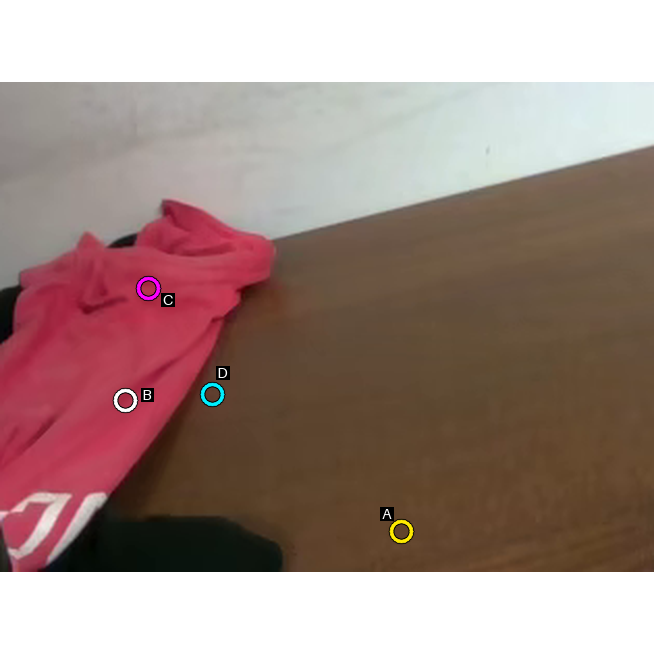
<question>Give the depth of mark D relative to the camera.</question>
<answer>44.3cm.</answer>
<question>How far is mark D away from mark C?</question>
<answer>15.6cm.</answer>
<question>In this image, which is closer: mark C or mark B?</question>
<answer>Mark B.</answer>
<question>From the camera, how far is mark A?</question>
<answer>31.2cm.</answer>
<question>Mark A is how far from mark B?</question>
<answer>20.2cm.</answer>
